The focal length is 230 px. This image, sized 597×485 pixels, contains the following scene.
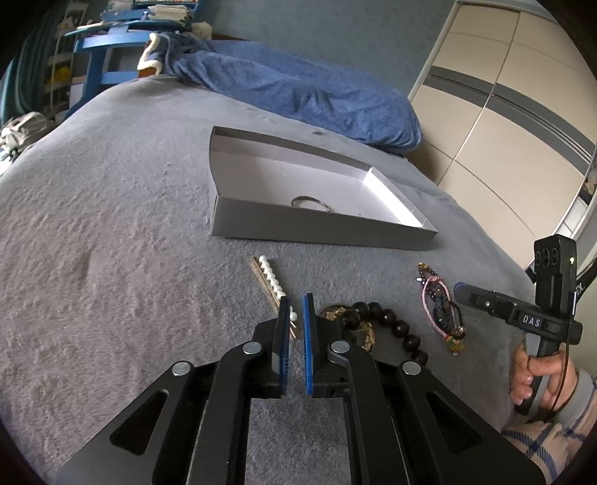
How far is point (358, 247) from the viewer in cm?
23.4

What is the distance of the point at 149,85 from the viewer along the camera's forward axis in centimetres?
43.7

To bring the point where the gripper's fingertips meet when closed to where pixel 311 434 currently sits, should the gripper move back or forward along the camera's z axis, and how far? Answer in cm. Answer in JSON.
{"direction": "back", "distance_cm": 4.3}

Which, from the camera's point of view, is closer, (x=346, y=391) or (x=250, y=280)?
(x=346, y=391)

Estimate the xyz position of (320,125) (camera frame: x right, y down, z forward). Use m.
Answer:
(0.095, -0.524, 0.894)

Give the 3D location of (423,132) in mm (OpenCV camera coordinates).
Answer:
(1047, -954, 1543)

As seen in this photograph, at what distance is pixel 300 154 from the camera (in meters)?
0.337

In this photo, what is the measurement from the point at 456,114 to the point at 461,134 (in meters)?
0.191

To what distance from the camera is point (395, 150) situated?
1.012 meters

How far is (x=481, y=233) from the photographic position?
0.606m

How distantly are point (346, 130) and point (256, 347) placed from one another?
3.423 feet

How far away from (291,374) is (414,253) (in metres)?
0.241

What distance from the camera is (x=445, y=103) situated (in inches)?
51.21

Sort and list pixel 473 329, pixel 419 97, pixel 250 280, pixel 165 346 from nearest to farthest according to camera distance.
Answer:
1. pixel 165 346
2. pixel 250 280
3. pixel 473 329
4. pixel 419 97

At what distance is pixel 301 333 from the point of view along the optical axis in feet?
0.442

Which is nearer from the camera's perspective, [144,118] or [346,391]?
[346,391]

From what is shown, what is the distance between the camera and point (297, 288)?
163 millimetres

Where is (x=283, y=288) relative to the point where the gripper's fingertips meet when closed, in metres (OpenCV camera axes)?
(-0.010, -0.005, 0.027)

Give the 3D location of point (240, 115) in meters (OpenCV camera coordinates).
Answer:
(-0.149, -0.341, 0.514)

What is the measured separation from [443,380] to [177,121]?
1.732ft

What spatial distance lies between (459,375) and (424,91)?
2261 millimetres

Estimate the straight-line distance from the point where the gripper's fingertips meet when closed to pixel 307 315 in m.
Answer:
0.031

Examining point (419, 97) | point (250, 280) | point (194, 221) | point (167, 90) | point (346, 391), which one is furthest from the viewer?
point (419, 97)

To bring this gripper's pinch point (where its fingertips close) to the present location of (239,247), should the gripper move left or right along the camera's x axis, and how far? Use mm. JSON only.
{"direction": "left", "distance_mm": 44}

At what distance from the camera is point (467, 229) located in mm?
549

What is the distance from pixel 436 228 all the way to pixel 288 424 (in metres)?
0.459

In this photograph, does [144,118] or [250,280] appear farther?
[144,118]
